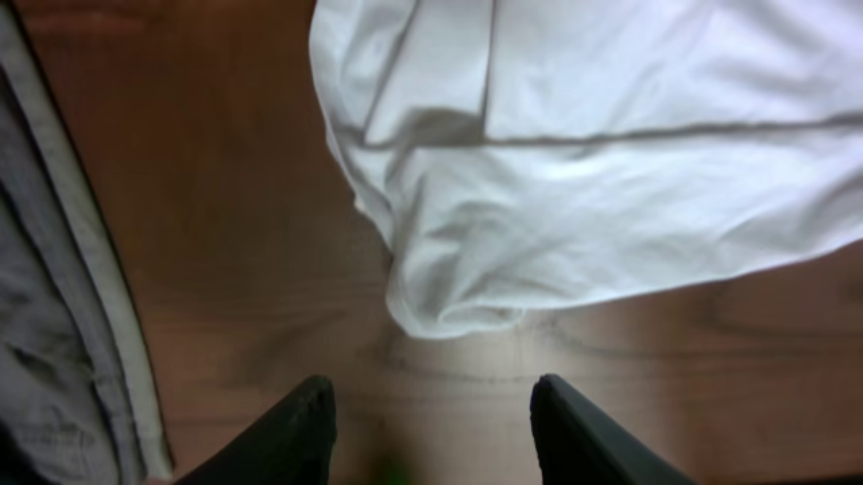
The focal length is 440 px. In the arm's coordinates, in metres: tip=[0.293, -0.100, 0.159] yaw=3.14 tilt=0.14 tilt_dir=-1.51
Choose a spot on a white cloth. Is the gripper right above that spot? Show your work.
White cloth: at (598, 148)
Where the gripper would land: (436, 210)
Offset right in the image ≈ 0.089 m
Offset up in the image ≈ 0.037 m
Image right, in the arm's axes = (cos(yaw), sin(yaw)) = (cos(3.14), sin(3.14)) = (-1.000, 0.002)
Image up, in the arm's axes = (-sin(yaw), cos(yaw)) = (-0.002, -1.000)
Move = offset right * image right + offset up * image up = 0.089 * (-1.000, 0.002) + 0.037 * (-0.002, -1.000) = (-0.089, -0.037) m
Goal = tip + move = (0.293, -0.100) + (-0.089, -0.037) = (0.204, -0.137) m
Length of the move = sqrt((-0.089)^2 + (-0.037)^2) = 0.096 m
Lined up (within 0.02 m)? 0.096 >= 0.02, so no
